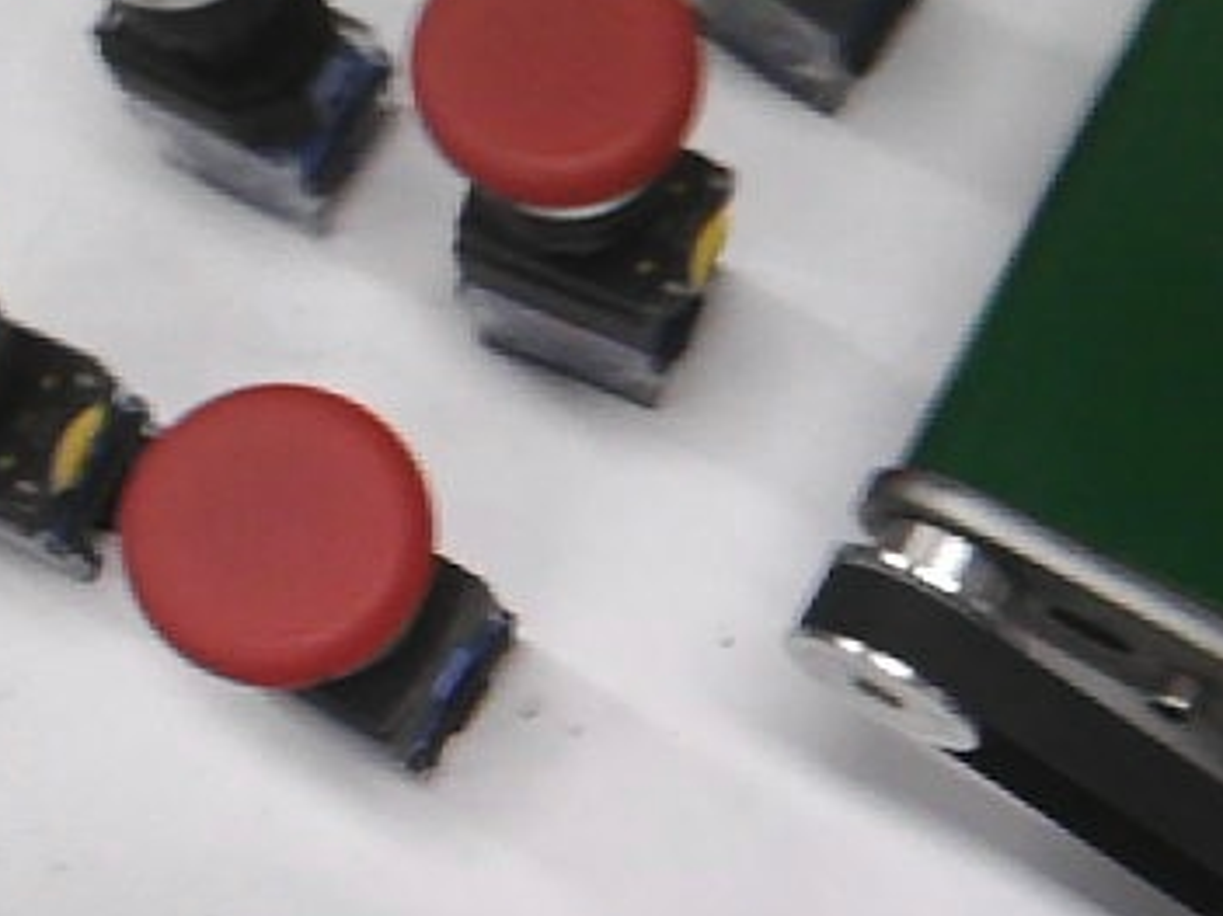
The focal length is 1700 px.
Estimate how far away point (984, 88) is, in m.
0.298
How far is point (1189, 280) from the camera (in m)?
0.218
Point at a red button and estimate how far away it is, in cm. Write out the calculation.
Pixel: (559, 57)
Edge pixels: (416, 80), (698, 80)
Size in pixels = 698 - 416 = 282 px
Real size ~ 3.6 cm
Distance from the camera = focal length * real size / size in pixels = 1700 * 3.6 / 282 = 21.7 cm
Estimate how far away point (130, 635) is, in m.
0.282
